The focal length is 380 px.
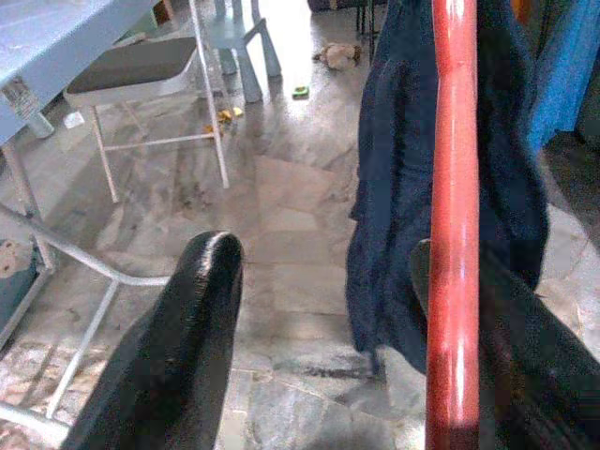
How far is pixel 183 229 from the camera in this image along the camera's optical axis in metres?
1.20

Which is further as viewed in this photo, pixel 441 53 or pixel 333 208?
pixel 333 208

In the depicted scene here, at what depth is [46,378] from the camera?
0.92m

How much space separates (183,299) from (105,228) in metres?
1.32

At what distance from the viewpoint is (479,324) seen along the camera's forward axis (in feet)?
0.23

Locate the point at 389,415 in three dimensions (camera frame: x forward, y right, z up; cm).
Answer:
(80.2, 18.2, -40.6)

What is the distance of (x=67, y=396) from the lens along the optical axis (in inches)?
34.86

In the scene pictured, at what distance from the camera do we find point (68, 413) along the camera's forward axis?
85.9 centimetres

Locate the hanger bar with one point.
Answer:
(453, 216)

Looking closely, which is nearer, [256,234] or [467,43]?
[467,43]

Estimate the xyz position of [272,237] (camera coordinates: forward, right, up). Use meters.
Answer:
(1.145, -0.092, -0.042)

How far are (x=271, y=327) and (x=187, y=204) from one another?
549 mm

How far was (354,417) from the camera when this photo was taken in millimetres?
805

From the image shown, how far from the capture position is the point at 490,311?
0.226 ft

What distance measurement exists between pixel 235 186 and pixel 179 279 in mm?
1264

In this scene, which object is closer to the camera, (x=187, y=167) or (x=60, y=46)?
(x=60, y=46)

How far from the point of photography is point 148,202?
1.30 m

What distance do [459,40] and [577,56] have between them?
1141 millimetres
